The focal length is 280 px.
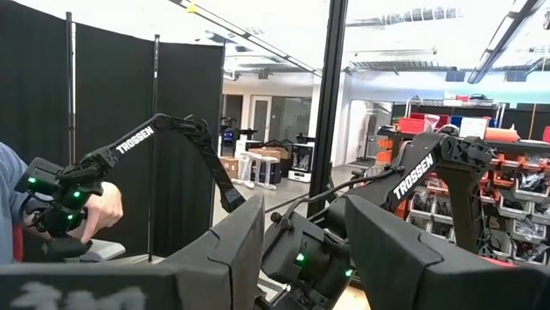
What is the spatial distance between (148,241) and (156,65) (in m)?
1.388

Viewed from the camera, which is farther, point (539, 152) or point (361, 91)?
point (361, 91)

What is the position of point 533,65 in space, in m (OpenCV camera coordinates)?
(3.701, -1.282, 4.019)

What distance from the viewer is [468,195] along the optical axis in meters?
0.485

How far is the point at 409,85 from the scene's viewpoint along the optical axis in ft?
16.320

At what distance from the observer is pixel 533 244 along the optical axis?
172.5 centimetres

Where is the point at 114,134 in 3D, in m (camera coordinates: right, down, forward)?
(-1.176, -0.151, 2.082)

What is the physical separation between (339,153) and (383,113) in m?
1.071

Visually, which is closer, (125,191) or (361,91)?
(125,191)

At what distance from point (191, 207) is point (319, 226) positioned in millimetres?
1943

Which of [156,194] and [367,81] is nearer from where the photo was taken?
[156,194]

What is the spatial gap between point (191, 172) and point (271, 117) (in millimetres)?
3690

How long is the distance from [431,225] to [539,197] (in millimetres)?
624

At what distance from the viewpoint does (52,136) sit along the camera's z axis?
71.57 inches

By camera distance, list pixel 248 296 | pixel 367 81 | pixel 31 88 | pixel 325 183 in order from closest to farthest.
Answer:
pixel 248 296 → pixel 325 183 → pixel 31 88 → pixel 367 81

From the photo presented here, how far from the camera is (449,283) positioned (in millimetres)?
51

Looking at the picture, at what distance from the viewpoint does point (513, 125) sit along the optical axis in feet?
11.891

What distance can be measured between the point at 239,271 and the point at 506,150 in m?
2.291

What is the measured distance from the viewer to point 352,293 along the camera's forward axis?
2.127 ft

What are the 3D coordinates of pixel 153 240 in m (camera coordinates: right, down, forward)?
(-0.967, 0.678, 2.244)

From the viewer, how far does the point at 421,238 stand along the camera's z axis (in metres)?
0.069

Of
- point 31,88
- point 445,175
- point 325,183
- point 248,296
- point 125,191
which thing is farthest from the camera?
point 125,191

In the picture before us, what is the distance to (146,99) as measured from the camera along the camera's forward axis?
2224mm
